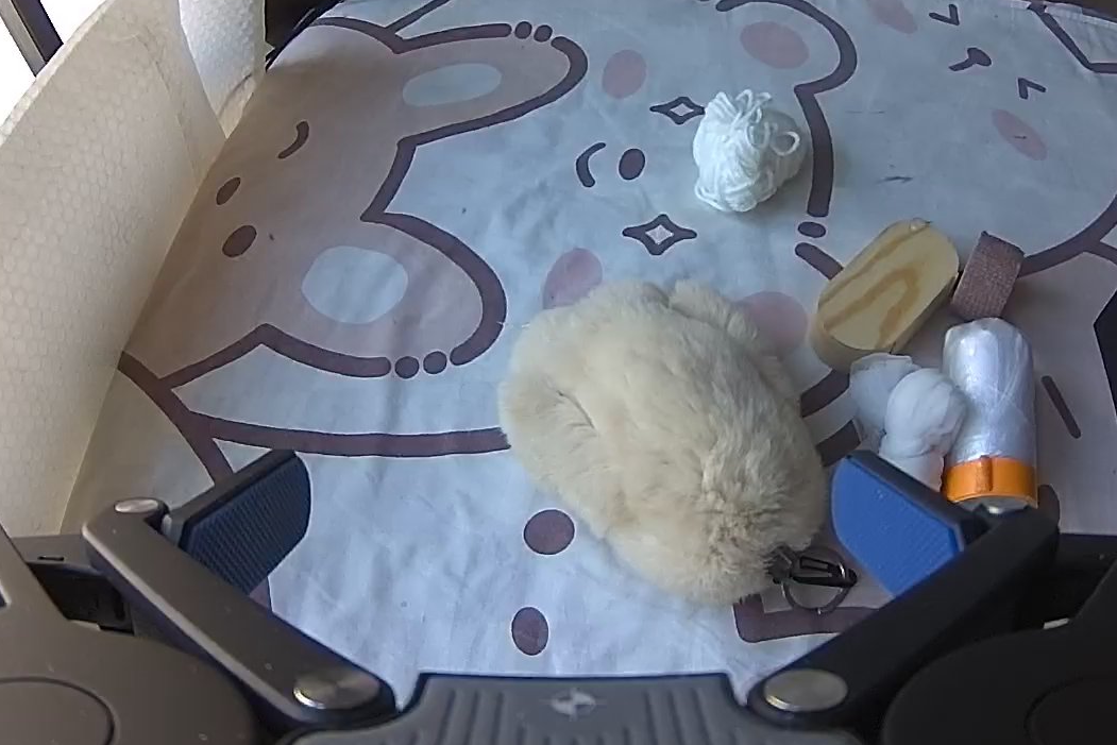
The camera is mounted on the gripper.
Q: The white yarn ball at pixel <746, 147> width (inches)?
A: 2.5
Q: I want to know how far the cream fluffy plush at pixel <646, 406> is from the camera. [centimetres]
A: 27.8
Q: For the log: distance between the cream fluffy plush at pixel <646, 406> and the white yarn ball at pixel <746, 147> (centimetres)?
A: 17.2
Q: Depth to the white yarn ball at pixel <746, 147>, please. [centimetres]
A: 39.4
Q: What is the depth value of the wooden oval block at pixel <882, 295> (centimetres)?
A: 35.5
